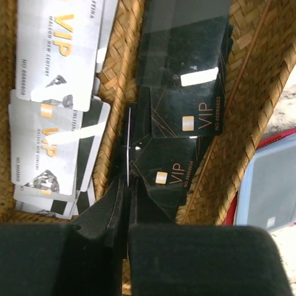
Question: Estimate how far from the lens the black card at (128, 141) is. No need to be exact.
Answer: 19 centimetres

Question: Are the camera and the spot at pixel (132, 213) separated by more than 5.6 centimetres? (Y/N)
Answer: Y

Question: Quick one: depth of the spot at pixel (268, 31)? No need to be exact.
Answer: 15 centimetres

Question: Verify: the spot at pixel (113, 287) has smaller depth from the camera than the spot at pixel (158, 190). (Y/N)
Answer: Y

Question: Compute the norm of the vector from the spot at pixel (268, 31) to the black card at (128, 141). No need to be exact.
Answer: 12 centimetres

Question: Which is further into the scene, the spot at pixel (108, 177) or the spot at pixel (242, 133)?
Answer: The spot at pixel (108, 177)

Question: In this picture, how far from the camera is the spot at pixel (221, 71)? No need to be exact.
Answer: 17 centimetres

